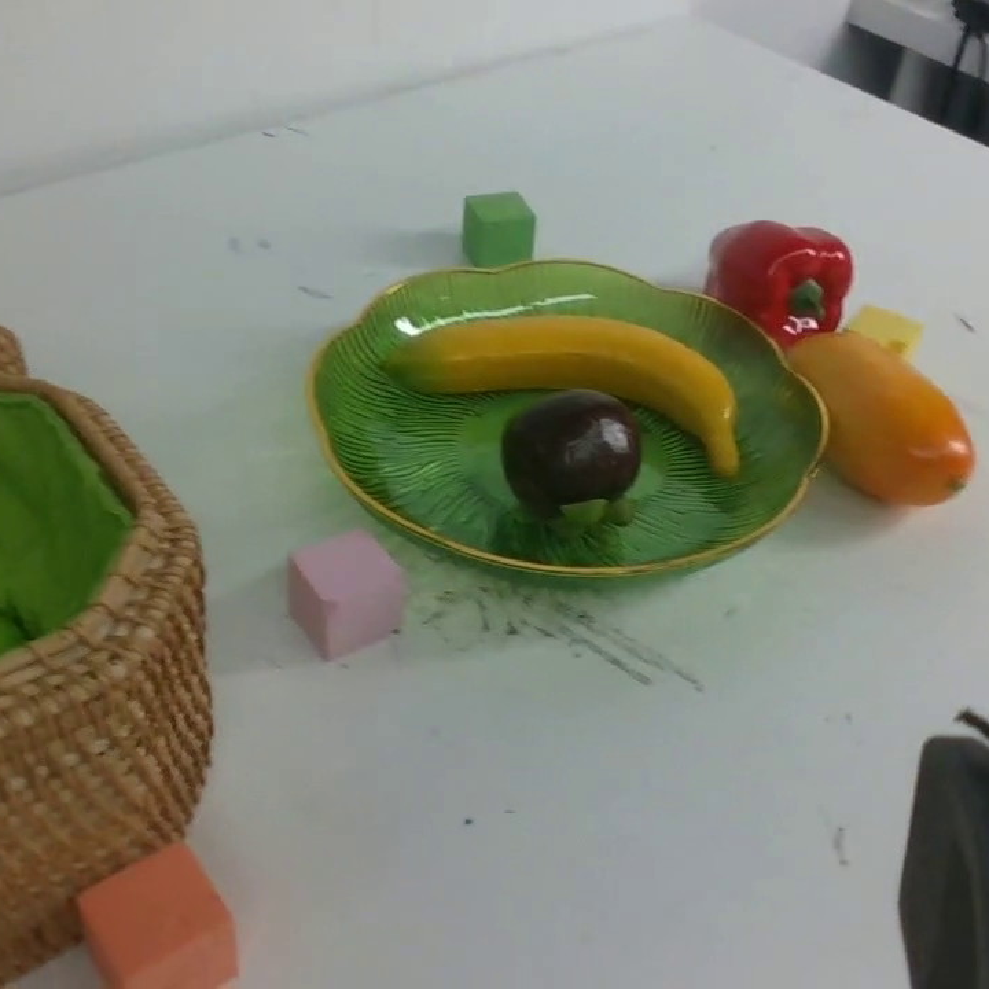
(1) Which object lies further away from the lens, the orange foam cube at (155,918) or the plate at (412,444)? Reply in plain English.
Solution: Between the orange foam cube at (155,918) and the plate at (412,444), the object deeper in the scene is the plate.
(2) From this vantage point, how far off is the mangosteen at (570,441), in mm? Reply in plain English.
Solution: Along the camera's viewing axis, the mangosteen at (570,441) is 533 mm out.
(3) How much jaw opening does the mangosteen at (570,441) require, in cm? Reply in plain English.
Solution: The span of the mangosteen at (570,441) from edge to edge is 6.1 cm.
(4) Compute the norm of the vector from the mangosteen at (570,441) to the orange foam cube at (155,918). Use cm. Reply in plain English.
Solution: A string stretched from the mangosteen at (570,441) to the orange foam cube at (155,918) would measure 25.6 cm.
